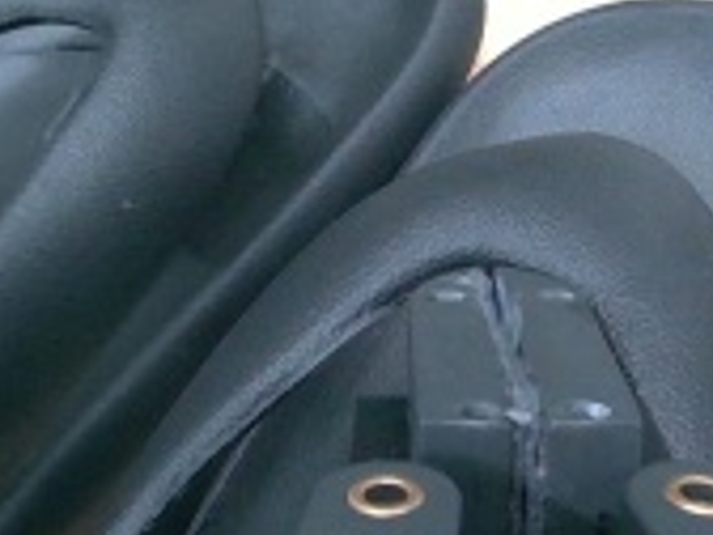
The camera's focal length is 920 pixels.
depth of the point at [579, 481]
Roughly is fine. Don't use digits.
eight centimetres
depth of the point at [468, 312]
Roughly is fine. Don't use digits.
ten centimetres
What distance is the point at [702, 490] from the camera at? Roughly is fine. Don't use digits.
seven centimetres
Where along the depth axis is the point at [647, 27], counting from the camera? Roughly is fine. Don't use digits.
eighteen centimetres
Of the point at [659, 307] and the point at [485, 388], which one is farther from the camera?
the point at [659, 307]
I want to know how far the point at [642, 324] is from the camera. Roughly is fine. Don't use digits.
eleven centimetres
How far from the point at [702, 490] is the point at [579, 481]? Roughly is fine. Don't use digits.
one centimetre
I need the actual distance from the point at [468, 312] to the point at [647, 27], not the on-screen one. Roughly is fine. Don't use digits.
eleven centimetres
